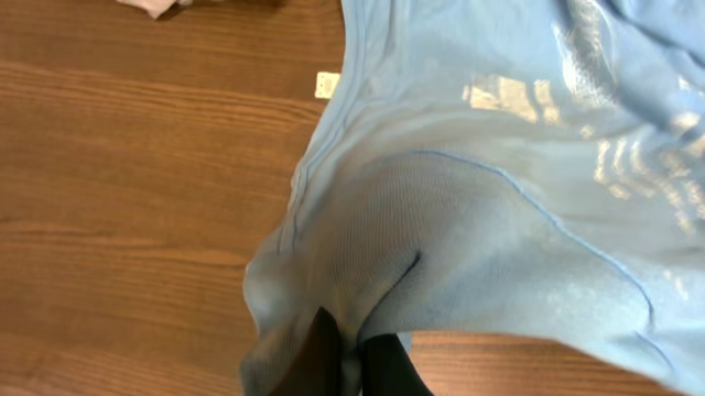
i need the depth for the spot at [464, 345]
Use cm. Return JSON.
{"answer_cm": 34.0}
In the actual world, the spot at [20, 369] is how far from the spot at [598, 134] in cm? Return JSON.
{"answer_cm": 61.9}
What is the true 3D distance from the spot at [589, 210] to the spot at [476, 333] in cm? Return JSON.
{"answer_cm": 15.5}
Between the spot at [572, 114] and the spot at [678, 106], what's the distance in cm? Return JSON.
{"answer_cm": 8.7}
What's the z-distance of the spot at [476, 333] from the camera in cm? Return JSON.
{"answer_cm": 33.9}
